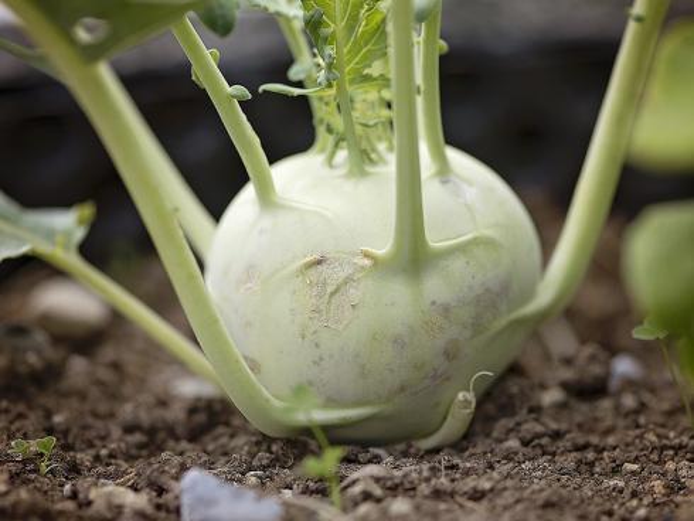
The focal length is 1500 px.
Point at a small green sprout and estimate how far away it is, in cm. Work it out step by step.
Location: (327, 450)
Endpoints: (300, 385), (339, 508)
Span in pixels = √((339 − 300)² + (508 − 385)²) = 129 px
True span ≈ 2.9 cm
Depth = focal length × true span ÷ span in pixels = 1500 × 2.9 ÷ 129 = 33.7 cm
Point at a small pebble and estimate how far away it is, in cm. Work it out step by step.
Location: (67, 309)
Endpoints: (27, 298), (108, 322)
Span in pixels = √((108 − 27)² + (322 − 298)²) = 84 px
True span ≈ 3.2 cm
Depth = focal length × true span ÷ span in pixels = 1500 × 3.2 ÷ 84 = 57.1 cm
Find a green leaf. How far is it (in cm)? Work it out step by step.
Location: (323, 463)
Endpoints: (303, 472), (344, 452)
Span in pixels = √((344 − 303)² + (472 − 452)²) = 46 px
True span ≈ 1.0 cm
Depth = focal length × true span ÷ span in pixels = 1500 × 1.0 ÷ 46 = 32.6 cm
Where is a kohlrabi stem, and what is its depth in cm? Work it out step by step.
Location: (228, 112)
Endpoints: (180, 20), (275, 201)
Span in pixels = √((275 − 180)² + (201 − 20)²) = 204 px
True span ≈ 5.2 cm
Depth = focal length × true span ÷ span in pixels = 1500 × 5.2 ÷ 204 = 38.2 cm
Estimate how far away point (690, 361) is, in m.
0.357
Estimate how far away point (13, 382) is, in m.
0.488
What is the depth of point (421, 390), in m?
0.400
